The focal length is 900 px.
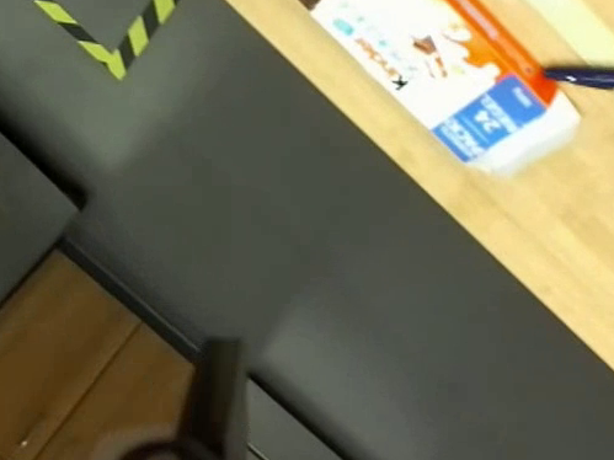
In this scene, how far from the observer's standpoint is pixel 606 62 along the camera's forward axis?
22.46 inches

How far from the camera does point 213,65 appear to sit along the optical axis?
6.492 feet

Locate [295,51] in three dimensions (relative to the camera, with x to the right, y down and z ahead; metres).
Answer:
(-0.008, -0.129, 0.658)

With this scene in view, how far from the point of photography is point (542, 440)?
2.359 metres

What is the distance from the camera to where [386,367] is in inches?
95.55

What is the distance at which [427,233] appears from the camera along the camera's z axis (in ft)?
6.681

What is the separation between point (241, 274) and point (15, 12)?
84.9 cm

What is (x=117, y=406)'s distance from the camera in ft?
8.303

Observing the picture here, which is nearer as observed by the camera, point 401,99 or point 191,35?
point 401,99

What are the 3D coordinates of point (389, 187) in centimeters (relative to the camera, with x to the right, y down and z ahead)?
(18.3, -9.3, 199.7)

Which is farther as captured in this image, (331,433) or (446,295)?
(331,433)

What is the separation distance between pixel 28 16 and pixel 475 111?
1.729m

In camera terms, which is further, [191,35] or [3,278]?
[3,278]

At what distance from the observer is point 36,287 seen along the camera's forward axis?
2.444 meters

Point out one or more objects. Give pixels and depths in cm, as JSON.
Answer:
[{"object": "carton", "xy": [393, 15], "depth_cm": 57.5}, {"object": "floor tape", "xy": [151, 19], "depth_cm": 196.5}]

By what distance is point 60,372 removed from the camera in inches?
96.67

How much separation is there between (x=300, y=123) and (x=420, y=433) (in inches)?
41.96

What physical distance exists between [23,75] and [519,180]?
183.0 centimetres
